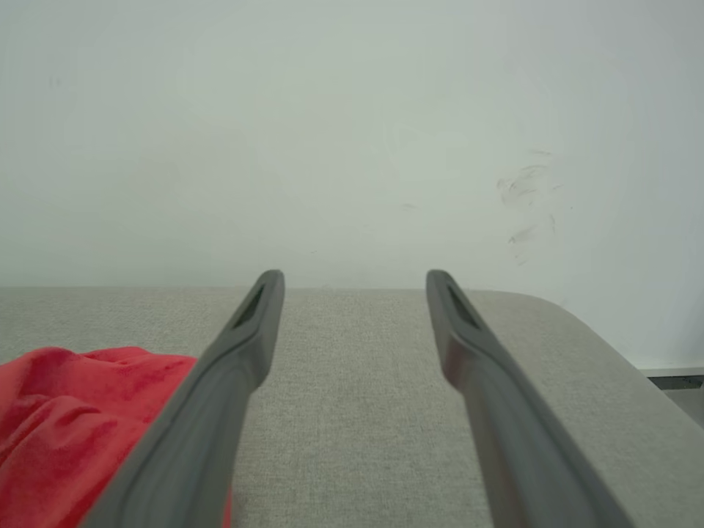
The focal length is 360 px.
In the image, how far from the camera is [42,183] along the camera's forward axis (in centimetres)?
56.3

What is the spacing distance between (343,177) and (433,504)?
469 millimetres

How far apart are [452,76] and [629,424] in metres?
0.485

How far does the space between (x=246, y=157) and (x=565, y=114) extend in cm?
50.9

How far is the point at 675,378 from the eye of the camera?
2.627 feet

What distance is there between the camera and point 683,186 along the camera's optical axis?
0.613 m

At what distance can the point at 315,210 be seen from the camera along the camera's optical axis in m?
0.600

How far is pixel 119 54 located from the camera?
496mm

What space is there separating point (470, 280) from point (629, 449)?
0.418 m

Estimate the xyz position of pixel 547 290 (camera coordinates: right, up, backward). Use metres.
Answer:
(0.377, -0.050, -0.683)

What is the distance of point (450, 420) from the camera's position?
10.80 inches

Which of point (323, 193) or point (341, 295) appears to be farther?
point (323, 193)

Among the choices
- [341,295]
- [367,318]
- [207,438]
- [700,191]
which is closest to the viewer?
[207,438]

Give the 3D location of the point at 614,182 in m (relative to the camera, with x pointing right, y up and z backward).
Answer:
(0.453, 0.141, -0.604)

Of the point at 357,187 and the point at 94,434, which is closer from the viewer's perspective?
the point at 94,434

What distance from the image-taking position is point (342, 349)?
1.121 ft

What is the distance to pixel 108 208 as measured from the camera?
1.914 feet

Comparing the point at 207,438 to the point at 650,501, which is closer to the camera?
the point at 207,438

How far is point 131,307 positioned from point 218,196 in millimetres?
247

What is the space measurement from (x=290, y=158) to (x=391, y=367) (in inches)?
14.98

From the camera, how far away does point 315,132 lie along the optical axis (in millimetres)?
551

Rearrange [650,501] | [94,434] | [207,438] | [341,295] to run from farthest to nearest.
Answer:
1. [341,295]
2. [650,501]
3. [94,434]
4. [207,438]

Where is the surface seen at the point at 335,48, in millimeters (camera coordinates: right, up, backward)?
(-24, 311, -506)
